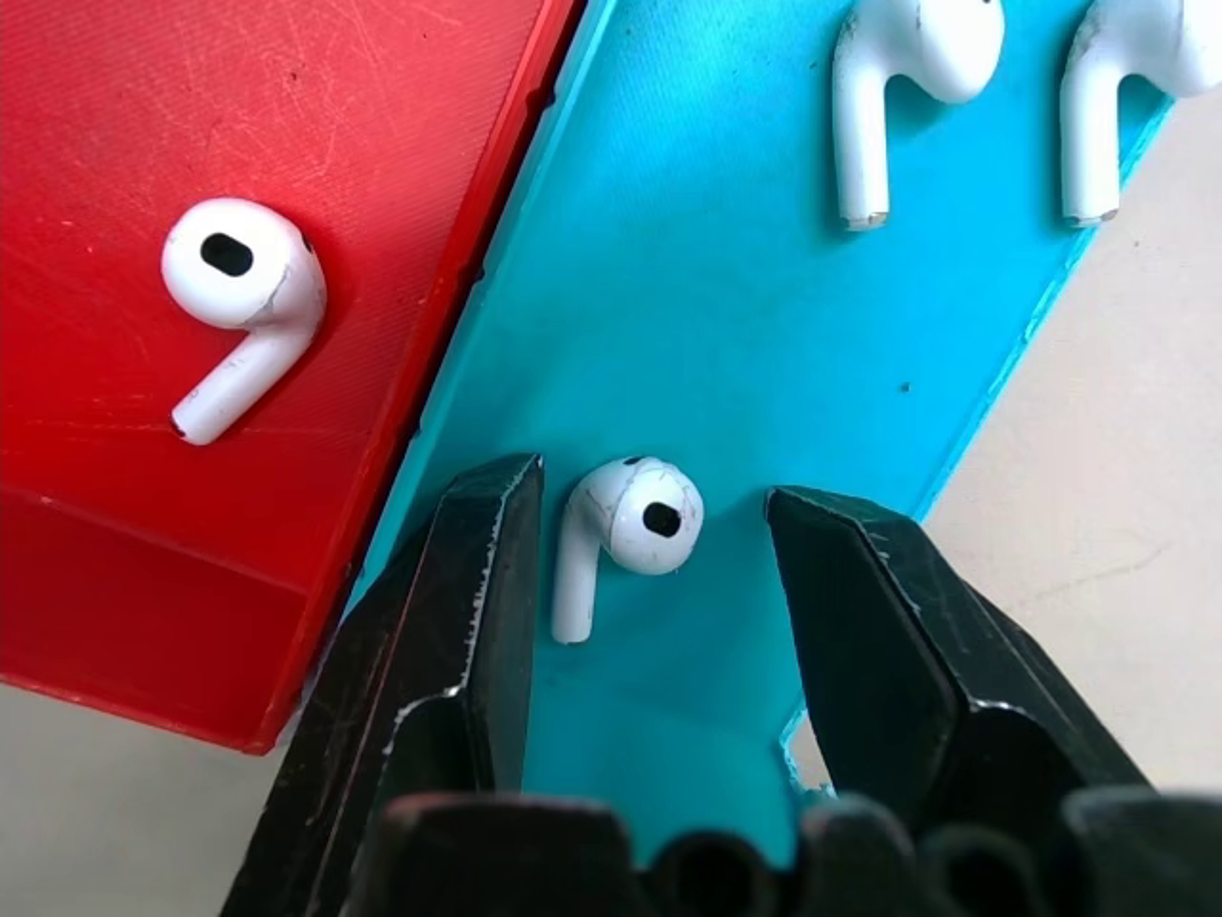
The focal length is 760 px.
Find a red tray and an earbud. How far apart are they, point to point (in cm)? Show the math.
Red tray: at (176, 574), depth ≈ 9.9 cm
Earbud: at (239, 266), depth ≈ 8.2 cm
Offset in the image plane ≈ 4.0 cm
Depth offset = 9.9 - 8.2 = 1.7 cm
Straight-line distance = sqrt(offset in the image plane^2 + depth offset^2) = sqrt(4.0^2 + 1.7^2) = 4.3 cm
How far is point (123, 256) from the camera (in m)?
0.09
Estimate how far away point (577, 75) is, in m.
0.07
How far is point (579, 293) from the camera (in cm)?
9.6
